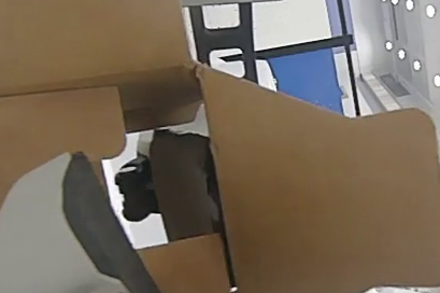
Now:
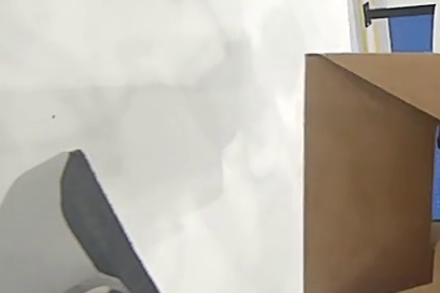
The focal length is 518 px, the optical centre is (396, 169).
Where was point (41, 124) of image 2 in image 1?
out of view
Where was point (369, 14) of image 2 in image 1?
hidden
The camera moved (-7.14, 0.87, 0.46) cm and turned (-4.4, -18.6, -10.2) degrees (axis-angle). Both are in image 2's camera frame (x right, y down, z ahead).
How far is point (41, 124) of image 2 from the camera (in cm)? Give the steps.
Same point in image 1: out of view, so can't triangulate
Depth ≈ 21.4 cm
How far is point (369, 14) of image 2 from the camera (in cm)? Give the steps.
Same point in image 1: hidden, so can't triangulate
Depth ≈ 307.4 cm
